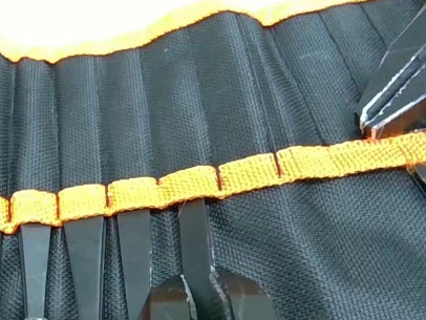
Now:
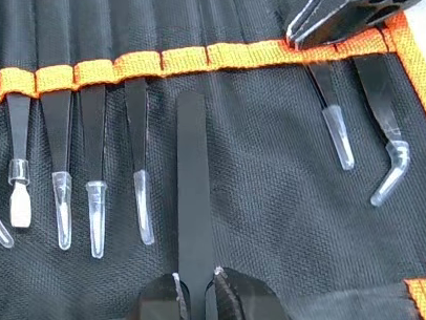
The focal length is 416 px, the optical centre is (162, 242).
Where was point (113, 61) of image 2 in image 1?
[158, 179]
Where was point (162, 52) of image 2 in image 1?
[218, 167]
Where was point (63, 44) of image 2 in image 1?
[93, 155]
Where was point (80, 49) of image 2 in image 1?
[114, 162]
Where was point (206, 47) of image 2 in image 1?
[275, 154]
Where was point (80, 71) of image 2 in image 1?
[115, 192]
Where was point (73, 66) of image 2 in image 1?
[107, 185]
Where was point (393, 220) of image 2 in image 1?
out of view
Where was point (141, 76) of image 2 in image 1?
[194, 198]
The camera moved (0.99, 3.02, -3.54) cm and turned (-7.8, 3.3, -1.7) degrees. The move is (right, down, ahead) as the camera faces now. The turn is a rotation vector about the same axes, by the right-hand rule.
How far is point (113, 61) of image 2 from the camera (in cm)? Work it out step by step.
Match in image 1: (158, 179)
Lens distortion: small
Corrected for the turn = (158, 179) rotated by (7.8, -3.3, 1.7) degrees = (136, 119)
Parallax in y = 119 - 61 = 58 px
Pixels from centre = 119 - 242 = -123 px
Depth = (focal length * move down - pixels from centre * move ahead) / parallax = (416 * 3.02 - (-123) * (-3.54)) / 58 = (1256.32 - 435.42) / 58 = 820.9 / 58 = 14.2 cm
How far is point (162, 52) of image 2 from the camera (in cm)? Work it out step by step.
Match in image 1: (218, 167)
Lens distortion: small
Corrected for the turn = (218, 167) rotated by (7.8, -3.3, 1.7) degrees = (198, 109)
Parallax in y = 109 - 52 = 57 px
Pixels from centre = 109 - 242 = -133 px
Depth = (focal length * move down - pixels from centre * move ahead) / parallax = (416 * 3.02 - (-133) * (-3.54)) / 57 = (1256.32 - 470.82) / 57 = 785.5 / 57 = 13.8 cm
